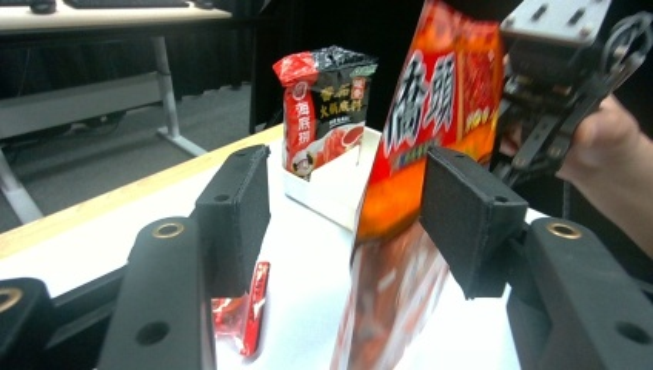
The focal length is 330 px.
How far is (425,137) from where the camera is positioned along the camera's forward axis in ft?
0.477

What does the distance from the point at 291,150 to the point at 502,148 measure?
0.272m

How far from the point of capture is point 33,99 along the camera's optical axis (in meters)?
1.385

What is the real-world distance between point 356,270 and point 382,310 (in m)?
0.034

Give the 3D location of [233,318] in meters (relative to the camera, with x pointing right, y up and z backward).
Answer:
(-0.089, -0.130, -0.324)

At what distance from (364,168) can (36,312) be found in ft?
1.712

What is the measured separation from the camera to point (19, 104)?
1.347 metres

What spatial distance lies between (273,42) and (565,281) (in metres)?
1.589

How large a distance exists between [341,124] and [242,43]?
7.677ft

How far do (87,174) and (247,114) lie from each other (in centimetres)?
103.5

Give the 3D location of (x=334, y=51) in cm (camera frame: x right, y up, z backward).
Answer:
(1.3, 17.6, -44.1)

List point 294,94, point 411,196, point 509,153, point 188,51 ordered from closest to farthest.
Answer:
point 411,196, point 509,153, point 294,94, point 188,51

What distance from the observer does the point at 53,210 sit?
1360 millimetres

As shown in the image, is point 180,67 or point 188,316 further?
point 180,67

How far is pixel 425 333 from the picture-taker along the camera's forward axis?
0.347 meters

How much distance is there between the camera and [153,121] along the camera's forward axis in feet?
6.961

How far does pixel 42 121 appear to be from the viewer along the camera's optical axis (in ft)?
4.670

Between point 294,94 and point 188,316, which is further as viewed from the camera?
point 294,94

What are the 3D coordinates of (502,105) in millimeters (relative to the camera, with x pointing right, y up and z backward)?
(141, 62, -263)

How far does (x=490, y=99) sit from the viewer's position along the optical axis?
0.625 feet

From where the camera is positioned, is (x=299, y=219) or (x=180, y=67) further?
(x=180, y=67)

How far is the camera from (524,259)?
0.245 feet

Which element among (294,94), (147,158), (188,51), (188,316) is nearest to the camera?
(188,316)
